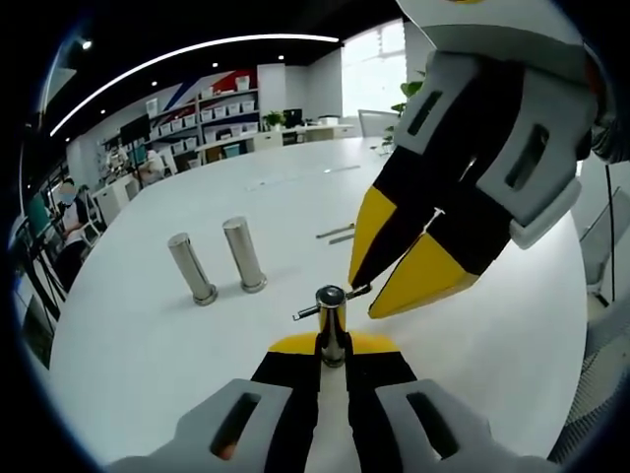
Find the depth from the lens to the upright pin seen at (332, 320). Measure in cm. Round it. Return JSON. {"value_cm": 9}
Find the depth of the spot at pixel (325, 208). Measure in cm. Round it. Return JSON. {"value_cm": 31}
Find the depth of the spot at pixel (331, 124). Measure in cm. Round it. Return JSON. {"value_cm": 327}
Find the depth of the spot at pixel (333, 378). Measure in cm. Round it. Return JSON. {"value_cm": 11}
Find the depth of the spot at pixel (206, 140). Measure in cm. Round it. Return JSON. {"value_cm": 378}
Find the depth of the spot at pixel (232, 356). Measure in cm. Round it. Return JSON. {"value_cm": 12}
